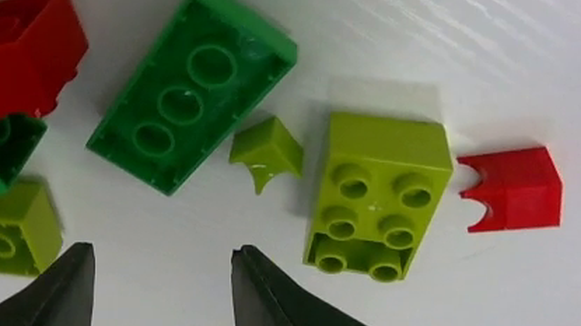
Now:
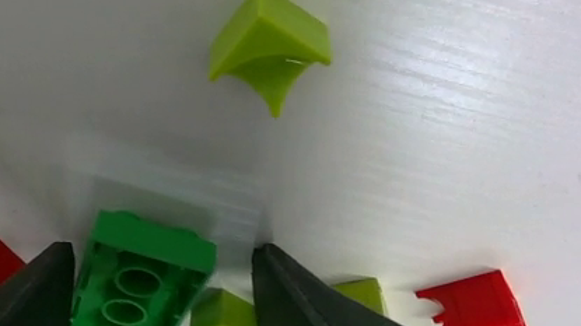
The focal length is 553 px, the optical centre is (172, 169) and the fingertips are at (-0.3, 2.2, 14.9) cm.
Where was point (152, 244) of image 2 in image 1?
[243, 21]
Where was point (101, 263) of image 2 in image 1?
[184, 31]
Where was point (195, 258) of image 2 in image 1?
[280, 46]
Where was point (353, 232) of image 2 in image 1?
[437, 67]
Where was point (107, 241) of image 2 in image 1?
[205, 0]
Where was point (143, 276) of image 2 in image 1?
[217, 61]
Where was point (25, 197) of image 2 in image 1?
out of view
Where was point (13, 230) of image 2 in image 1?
out of view
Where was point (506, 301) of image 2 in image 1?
[548, 172]
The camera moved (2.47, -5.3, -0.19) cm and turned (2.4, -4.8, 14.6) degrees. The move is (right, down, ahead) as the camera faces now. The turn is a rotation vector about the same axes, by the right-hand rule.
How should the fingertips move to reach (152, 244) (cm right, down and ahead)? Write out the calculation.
Same point in image 1: (243, 21)
Lens distortion: small
With the camera's turn undone = (243, 21) rotated by (-2.4, 4.8, -14.6) degrees = (252, 25)
Parallax in y = 25 - 244 = -219 px
Pixels from centre = 25 - 169 = -144 px
Depth = (focal length * move down - pixels from centre * move ahead) / parallax = (553 * (-5.3) - (-144) * (-0.19)) / (-219) = (-2930.9 - 27.36) / (-219) = -2958.26 / (-219) = 13.5 cm
Right of the camera = (x - centre x) * depth / focal length = (152 - 172) * 13.5 / 553 = -0.5 cm
Down from the camera = (y - centre y) * depth / focal length = (244 - 169) * 13.5 / 553 = 1.8 cm
Offset = (right, down, depth) - fingertips = (-0.5, 1.8, 13.5) - (-0.3, 2.2, 14.9) = (-0.2, -0.4, -1.4) cm
Between the fingers? maybe
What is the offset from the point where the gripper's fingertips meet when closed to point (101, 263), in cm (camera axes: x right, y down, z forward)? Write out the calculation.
Same point in image 1: (184, 31)
Lens distortion: small
With the camera's turn undone = (184, 31) rotated by (-2.4, 4.8, -14.6) degrees = (198, 50)
Parallax in y = 50 - 263 = -213 px
Pixels from centre = 50 - 169 = -119 px
Depth = (focal length * move down - pixels from centre * move ahead) / parallax = (553 * (-5.3) - (-119) * (-0.19)) / (-213) = (-2930.9 - 22.61) / (-213) = -2953.51 / (-213) = 13.9 cm
Right of the camera = (x - centre x) * depth / focal length = (101 - 172) * 13.9 / 553 = -1.8 cm
Down from the camera = (y - centre y) * depth / focal length = (263 - 169) * 13.9 / 553 = 2.4 cm
Offset = (right, down, depth) - fingertips = (-1.8, 2.4, 13.9) - (-0.3, 2.2, 14.9) = (-1.5, 0.2, -1.0) cm
Between the fingers? yes
